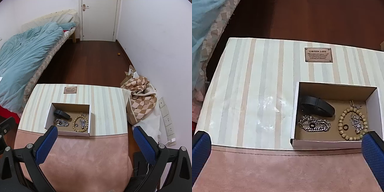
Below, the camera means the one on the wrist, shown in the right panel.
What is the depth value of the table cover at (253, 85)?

17.8 in

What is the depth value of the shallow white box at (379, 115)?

13.5 in

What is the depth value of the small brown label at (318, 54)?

19.3 in

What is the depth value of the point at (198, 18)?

17.0 in

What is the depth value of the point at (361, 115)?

15.9 in

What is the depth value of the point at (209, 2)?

18.6 in

